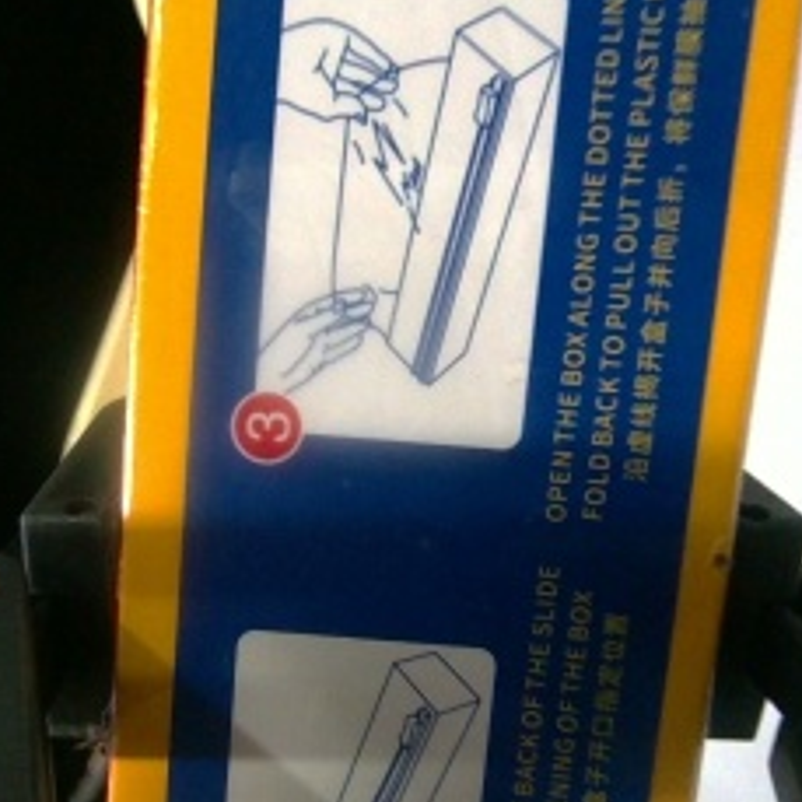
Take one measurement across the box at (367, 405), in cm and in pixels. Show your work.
True span: about 5.6 cm
Edge pixels: (134, 393), (742, 425)
Apparent span = sqrt((742 - 134)^2 + (425 - 393)^2) = 609 px
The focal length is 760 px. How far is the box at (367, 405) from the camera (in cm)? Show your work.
Depth = focal length * true span / apparent span = 760 * 5.6 / 609 = 7.0 cm
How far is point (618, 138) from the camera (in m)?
0.066
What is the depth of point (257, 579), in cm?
7.2
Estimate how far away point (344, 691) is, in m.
0.073
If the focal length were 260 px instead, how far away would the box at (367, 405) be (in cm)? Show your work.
Depth = focal length * true span / apparent span = 260 * 5.6 / 609 = 2.4 cm
